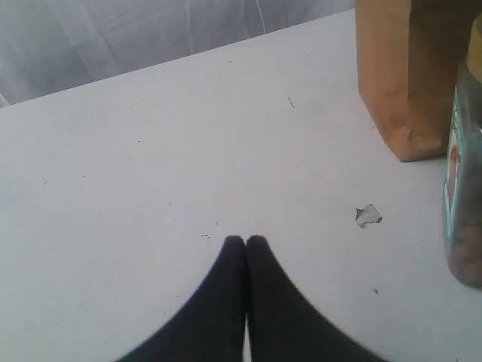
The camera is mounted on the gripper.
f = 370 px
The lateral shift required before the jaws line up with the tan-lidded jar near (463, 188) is 116 millimetres right.
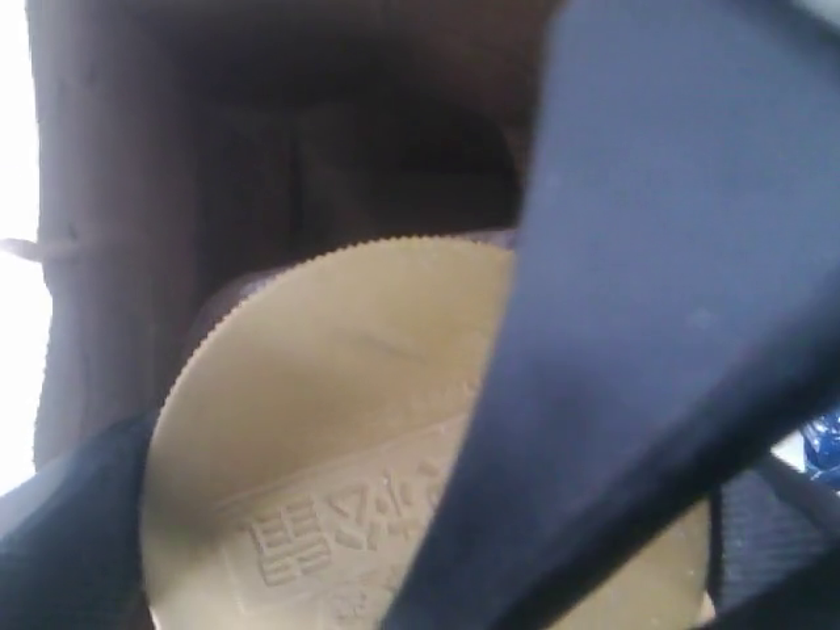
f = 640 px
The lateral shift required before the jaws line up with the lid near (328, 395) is 15 millimetres left.
